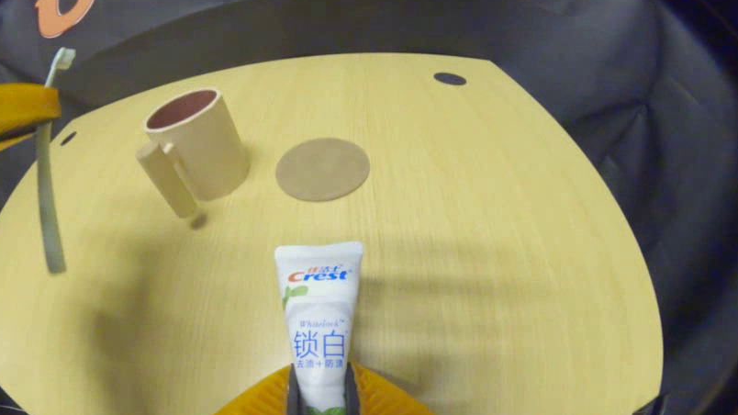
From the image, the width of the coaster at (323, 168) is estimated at 0.093 m.
